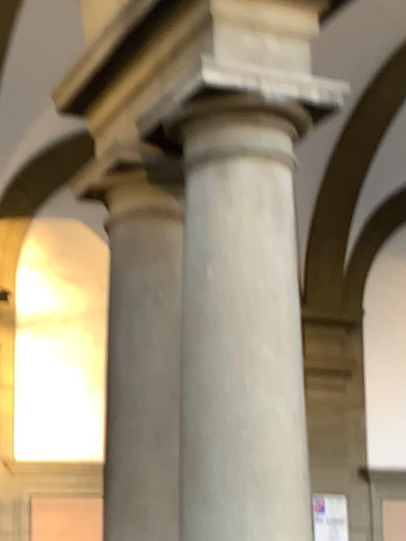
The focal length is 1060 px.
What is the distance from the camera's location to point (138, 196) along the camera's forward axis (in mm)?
3893

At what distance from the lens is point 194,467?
10.2ft

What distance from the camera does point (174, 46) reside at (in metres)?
3.50

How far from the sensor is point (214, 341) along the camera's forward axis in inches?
125

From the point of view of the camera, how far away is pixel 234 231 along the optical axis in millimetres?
3252

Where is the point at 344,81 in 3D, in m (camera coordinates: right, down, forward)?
(0.45, -0.60, 3.52)

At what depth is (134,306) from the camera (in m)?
3.81

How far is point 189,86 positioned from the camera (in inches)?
131

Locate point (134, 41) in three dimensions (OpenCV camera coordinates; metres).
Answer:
(-0.24, -0.79, 3.79)

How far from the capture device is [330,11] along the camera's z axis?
351 centimetres

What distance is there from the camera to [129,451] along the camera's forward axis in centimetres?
369
